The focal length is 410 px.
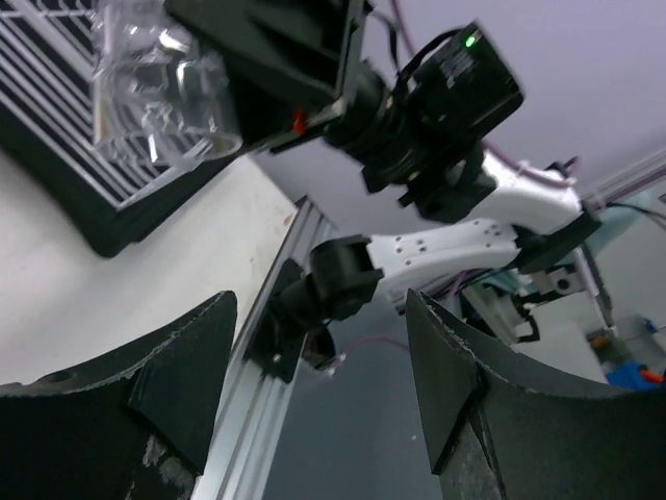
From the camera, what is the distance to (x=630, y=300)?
2.602m

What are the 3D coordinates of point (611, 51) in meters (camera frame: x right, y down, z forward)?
(0.399, -0.295, 0.588)

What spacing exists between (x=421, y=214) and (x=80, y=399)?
30.1 centimetres

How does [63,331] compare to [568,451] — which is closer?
[568,451]

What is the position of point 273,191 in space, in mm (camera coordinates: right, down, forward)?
(-117, -110, 718)

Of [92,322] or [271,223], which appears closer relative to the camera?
[92,322]

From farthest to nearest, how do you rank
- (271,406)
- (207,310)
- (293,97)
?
(271,406) > (293,97) > (207,310)

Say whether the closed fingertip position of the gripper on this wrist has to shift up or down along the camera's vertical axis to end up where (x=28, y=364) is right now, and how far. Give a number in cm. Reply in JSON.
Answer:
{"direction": "down", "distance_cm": 5.8}

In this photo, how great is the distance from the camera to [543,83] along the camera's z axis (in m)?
0.620

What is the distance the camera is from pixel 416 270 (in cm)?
48.2

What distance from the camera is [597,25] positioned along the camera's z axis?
22.54 inches

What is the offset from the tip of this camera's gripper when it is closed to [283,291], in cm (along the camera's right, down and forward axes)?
(-6.7, 2.6, 39.6)

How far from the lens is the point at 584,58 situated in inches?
23.48

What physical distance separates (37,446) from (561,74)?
0.736 m

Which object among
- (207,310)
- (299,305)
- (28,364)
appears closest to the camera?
(207,310)

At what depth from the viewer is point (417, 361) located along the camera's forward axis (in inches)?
5.16

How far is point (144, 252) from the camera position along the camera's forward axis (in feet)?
1.417

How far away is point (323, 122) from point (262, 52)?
5.1 cm

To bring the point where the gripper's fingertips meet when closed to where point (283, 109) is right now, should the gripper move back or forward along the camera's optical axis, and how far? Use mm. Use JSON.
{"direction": "forward", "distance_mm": 59}

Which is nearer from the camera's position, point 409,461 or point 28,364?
point 28,364

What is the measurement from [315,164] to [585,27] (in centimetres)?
46.2

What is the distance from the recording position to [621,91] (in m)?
0.616

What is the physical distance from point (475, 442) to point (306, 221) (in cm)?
67.8

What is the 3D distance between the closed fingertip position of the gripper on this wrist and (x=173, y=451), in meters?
0.067

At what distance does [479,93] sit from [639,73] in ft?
1.723

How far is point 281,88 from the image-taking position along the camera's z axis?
0.624ft

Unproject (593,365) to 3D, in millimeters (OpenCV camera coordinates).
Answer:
(1532, 673, 2419)
